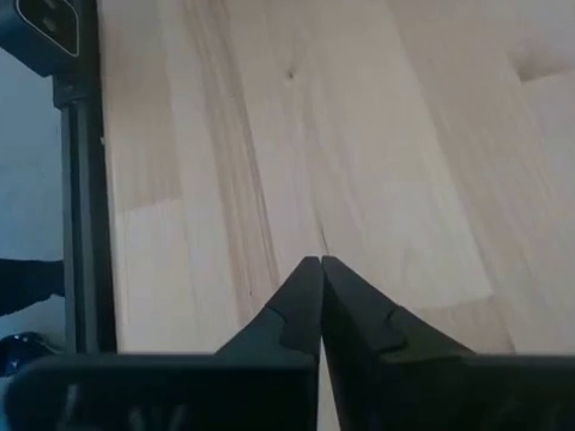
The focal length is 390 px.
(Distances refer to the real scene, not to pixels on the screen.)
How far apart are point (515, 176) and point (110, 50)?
0.262m

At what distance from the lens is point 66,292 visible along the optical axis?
0.217m

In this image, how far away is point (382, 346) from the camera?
2.42 inches

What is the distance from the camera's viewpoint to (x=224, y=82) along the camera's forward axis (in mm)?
235

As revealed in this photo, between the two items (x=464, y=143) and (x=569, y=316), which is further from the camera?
(x=464, y=143)

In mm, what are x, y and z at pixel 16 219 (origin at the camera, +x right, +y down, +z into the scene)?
(-800, 12, 1127)

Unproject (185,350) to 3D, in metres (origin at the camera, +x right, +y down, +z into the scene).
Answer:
(-0.052, 0.068, 0.195)

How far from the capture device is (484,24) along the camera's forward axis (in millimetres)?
206

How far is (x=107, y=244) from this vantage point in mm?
225

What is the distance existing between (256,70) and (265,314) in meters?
0.192

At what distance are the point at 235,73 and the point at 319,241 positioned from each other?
0.383 ft

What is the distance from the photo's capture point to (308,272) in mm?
93

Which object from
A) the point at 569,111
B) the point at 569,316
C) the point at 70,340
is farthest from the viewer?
the point at 70,340

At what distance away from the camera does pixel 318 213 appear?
0.199 meters

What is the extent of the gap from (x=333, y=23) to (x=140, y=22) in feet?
0.445

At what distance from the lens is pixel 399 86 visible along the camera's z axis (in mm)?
207

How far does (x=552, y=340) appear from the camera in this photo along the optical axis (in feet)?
0.527

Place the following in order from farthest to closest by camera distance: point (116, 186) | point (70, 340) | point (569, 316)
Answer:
point (116, 186)
point (70, 340)
point (569, 316)

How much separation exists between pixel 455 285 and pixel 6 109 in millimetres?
1524

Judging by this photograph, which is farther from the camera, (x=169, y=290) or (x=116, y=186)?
(x=116, y=186)

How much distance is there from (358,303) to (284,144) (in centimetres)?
15.0

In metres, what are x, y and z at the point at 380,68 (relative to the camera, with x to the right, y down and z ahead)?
(0.051, -0.081, 0.213)

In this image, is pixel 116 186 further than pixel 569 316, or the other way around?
pixel 116 186
